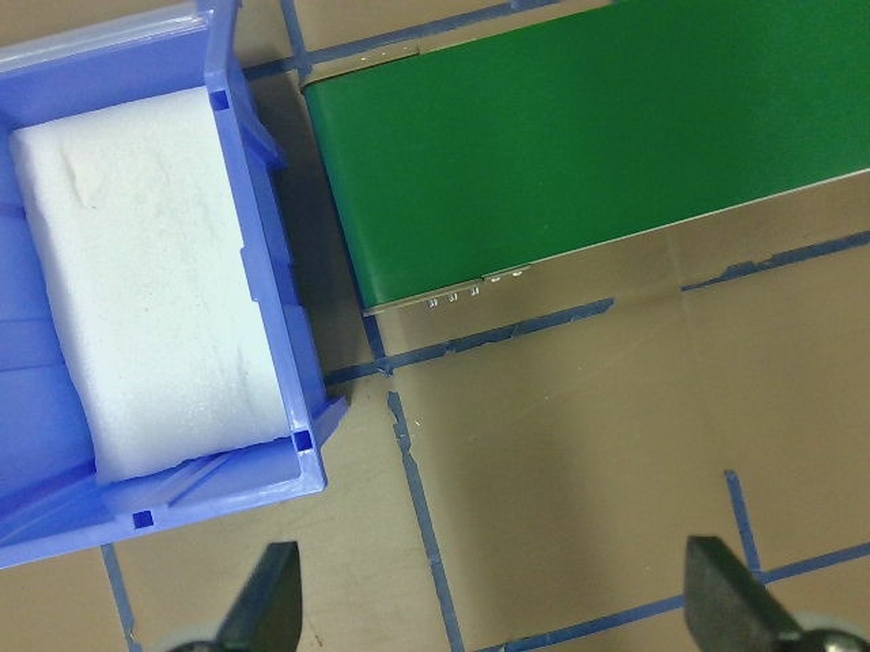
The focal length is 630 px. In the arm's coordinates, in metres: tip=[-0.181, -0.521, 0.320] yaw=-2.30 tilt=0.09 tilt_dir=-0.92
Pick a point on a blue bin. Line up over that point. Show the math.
Blue bin: at (177, 48)
Where the gripper would land: (448, 395)
Gap right in the picture ≈ -0.176 m
Gap up in the picture ≈ 0.238 m
Picture right, in the arm's axes = (cos(yaw), sin(yaw)) = (cos(-2.30), sin(-2.30)) = (-0.666, -0.746)
Picture up, in the arm's axes = (-sin(yaw), cos(yaw)) = (0.746, -0.666)
Move = gap right × picture right + gap up × picture up = -0.176 × (-0.666, -0.746) + 0.238 × (0.746, -0.666) = (0.295, -0.027) m
Goal = tip + move = (-0.181, -0.521) + (0.295, -0.027) = (0.114, -0.548) m
Length of the move = √(0.295² + (-0.027)²) = 0.296 m
Lined up already (within 0.02 m)? 0.296 ≥ 0.02, so no
